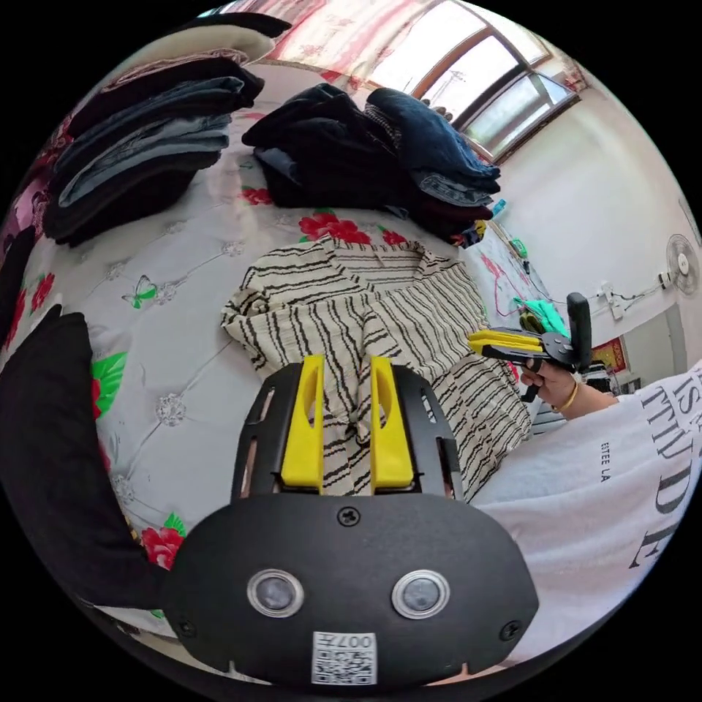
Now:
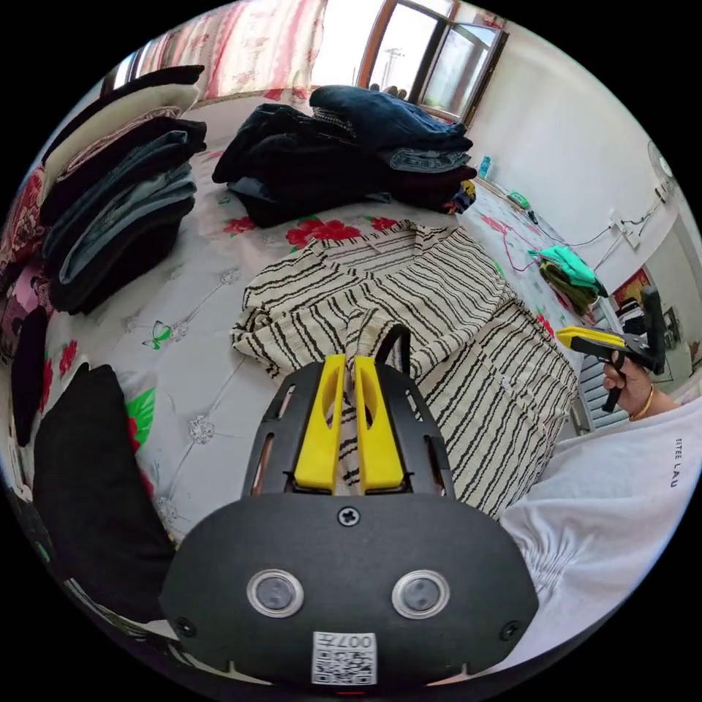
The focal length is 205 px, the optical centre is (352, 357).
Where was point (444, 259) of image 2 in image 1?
[440, 290]
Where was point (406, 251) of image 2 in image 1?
[408, 272]
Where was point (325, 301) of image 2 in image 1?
[324, 302]
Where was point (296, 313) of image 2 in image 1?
[295, 307]
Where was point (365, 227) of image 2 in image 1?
[376, 237]
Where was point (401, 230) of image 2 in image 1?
[408, 250]
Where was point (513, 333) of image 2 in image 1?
[483, 372]
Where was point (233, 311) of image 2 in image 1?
[228, 286]
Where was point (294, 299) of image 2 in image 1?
[294, 291]
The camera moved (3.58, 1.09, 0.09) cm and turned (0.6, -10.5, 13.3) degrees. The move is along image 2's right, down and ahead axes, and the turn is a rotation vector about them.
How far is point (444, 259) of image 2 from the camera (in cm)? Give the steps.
Same point in image 1: (440, 290)
Lens distortion: too large to triangulate
Depth ~ 37.8 cm
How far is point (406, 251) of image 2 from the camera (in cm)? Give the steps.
Same point in image 1: (408, 272)
Lens distortion: too large to triangulate
Depth ~ 39.5 cm
